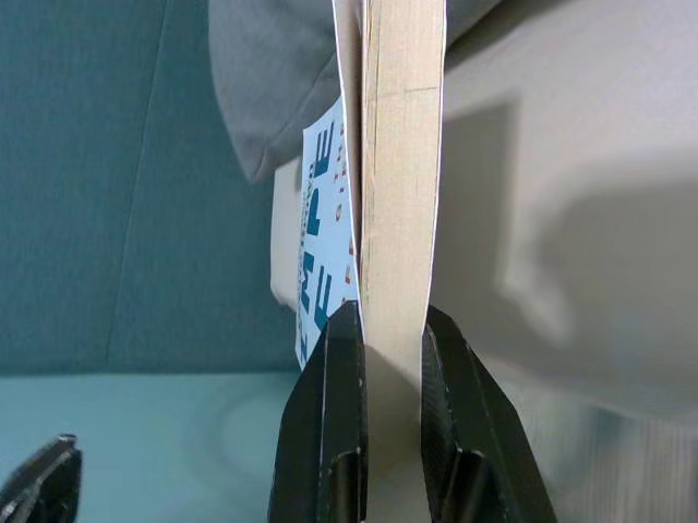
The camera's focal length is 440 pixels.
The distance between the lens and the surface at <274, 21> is 7.8 in.
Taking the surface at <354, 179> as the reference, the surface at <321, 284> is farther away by 3.3 in.
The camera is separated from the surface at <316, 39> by 7.8 in.
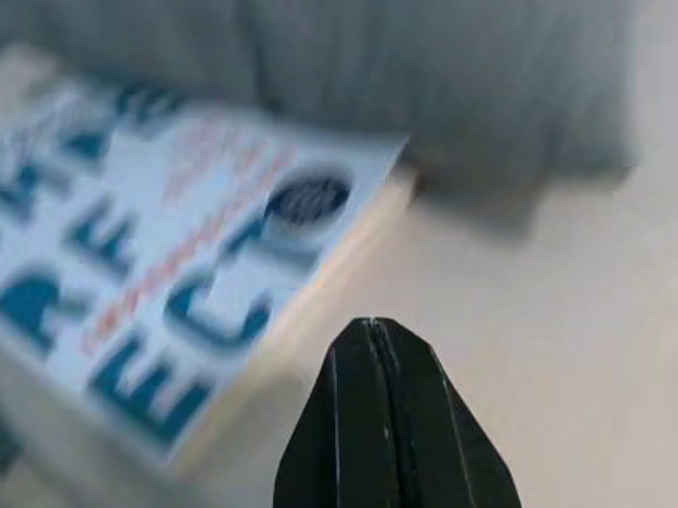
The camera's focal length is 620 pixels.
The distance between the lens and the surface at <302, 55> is 9.3 in.
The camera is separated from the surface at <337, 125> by 9.8 in.
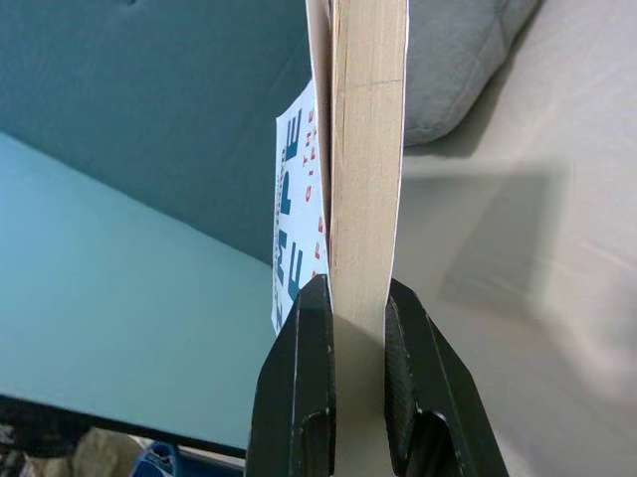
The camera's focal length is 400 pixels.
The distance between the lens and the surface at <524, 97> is 11.2 in.
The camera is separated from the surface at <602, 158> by 8.4 in.
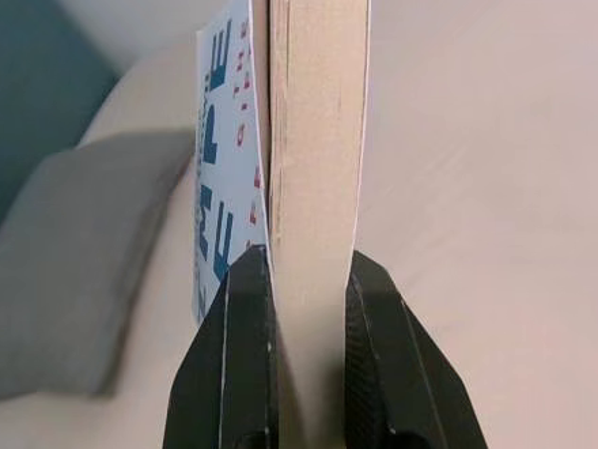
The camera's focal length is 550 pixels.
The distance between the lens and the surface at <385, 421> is 2.7 in.
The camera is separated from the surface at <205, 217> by 8.0 in.
